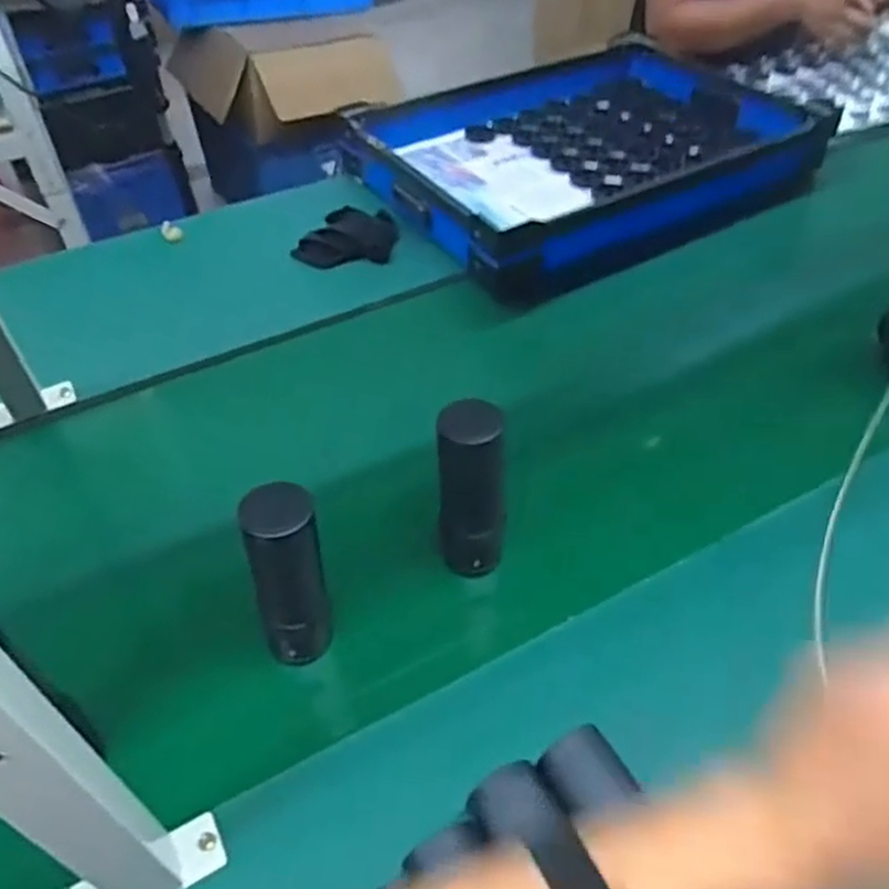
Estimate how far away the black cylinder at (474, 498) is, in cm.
66.1
